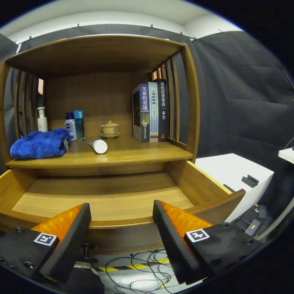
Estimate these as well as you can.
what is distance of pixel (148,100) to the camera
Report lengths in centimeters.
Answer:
It's roughly 45.3 cm from the lens.
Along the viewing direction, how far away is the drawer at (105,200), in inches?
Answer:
Its depth is about 13.8 in.
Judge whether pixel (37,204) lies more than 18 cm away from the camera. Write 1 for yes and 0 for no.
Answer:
1
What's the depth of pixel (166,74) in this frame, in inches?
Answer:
Roughly 18.7 in.
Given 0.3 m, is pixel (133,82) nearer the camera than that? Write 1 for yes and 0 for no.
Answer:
0
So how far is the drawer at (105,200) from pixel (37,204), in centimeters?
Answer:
Approximately 21.9 cm.
